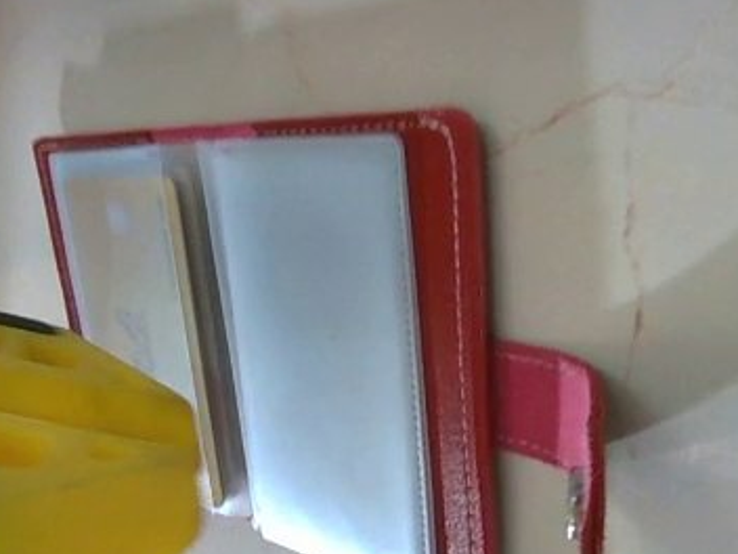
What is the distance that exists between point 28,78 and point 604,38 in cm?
18.7

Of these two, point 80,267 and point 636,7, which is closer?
point 636,7

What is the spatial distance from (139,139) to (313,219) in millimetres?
69

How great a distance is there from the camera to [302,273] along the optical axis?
16.9cm

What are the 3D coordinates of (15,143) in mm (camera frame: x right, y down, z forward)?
(-114, -43, 265)

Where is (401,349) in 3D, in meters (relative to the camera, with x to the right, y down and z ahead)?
(0.006, 0.014, 0.153)

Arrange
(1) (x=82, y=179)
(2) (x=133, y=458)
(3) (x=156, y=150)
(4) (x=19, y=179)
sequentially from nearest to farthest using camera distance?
(2) (x=133, y=458) < (3) (x=156, y=150) < (1) (x=82, y=179) < (4) (x=19, y=179)

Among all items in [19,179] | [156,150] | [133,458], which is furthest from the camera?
[19,179]

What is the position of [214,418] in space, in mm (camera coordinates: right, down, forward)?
(-38, 35, 202)

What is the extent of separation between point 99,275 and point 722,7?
166 mm

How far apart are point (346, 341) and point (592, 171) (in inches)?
2.32

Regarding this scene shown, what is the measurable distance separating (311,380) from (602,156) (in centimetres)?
7.7

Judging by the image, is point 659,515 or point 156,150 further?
point 156,150

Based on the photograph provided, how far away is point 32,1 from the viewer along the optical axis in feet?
0.776

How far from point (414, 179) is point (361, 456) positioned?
0.195ft

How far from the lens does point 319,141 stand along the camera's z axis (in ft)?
0.523

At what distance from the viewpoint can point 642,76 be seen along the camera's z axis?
121 millimetres

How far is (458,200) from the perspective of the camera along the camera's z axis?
139mm

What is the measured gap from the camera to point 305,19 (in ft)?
0.538

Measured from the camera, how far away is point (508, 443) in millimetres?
149

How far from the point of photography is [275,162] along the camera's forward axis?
16.8 cm

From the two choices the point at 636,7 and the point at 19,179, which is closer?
the point at 636,7

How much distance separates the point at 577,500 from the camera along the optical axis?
142 mm
